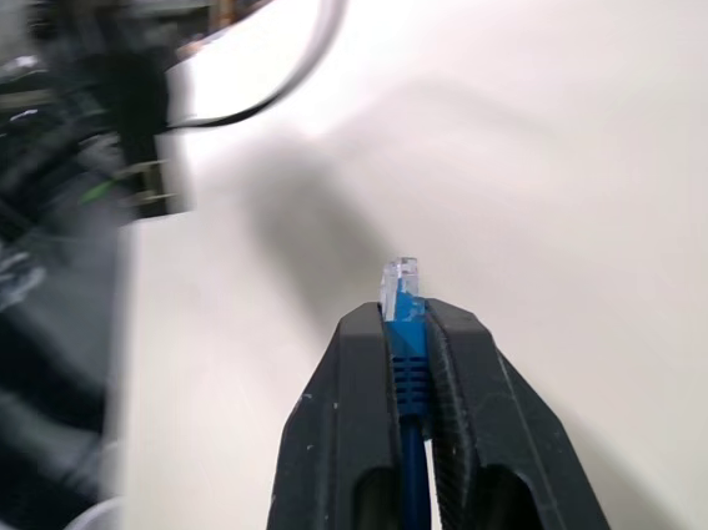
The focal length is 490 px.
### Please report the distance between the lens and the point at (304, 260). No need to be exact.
10 inches

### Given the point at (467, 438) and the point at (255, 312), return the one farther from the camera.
the point at (255, 312)

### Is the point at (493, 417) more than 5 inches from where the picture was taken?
no

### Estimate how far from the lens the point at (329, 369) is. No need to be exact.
3 inches

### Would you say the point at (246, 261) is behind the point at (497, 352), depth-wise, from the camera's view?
yes

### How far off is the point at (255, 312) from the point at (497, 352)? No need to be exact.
7 inches

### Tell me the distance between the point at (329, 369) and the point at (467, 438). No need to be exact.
1 inch

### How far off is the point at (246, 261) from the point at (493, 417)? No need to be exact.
9 inches

